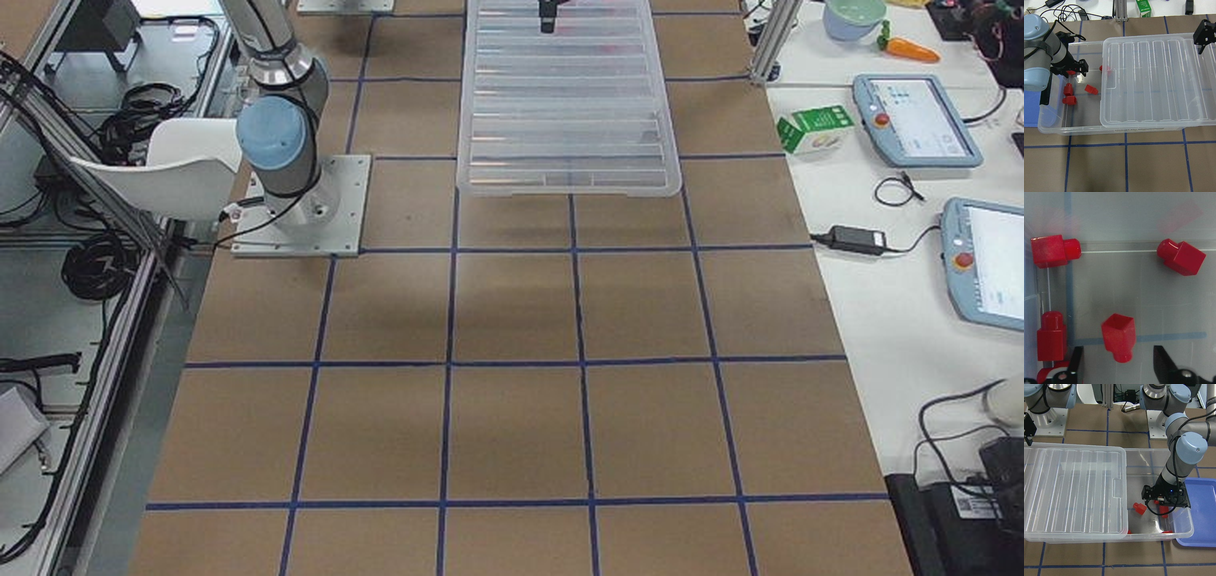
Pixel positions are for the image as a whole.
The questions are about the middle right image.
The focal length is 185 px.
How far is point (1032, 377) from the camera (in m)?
0.228
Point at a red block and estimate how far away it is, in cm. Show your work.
Pixel: (1118, 338)
Endpoints: (1116, 313), (1122, 363)
Span in the image = sqrt((1122 - 1116)**2 + (363 - 313)**2) = 50 px
Real span ~ 6.2 cm
Depth = focal length * real span / span in the image = 185 * 6.2 / 50 = 22.9 cm
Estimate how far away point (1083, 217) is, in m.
0.182
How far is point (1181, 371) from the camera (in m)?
0.110
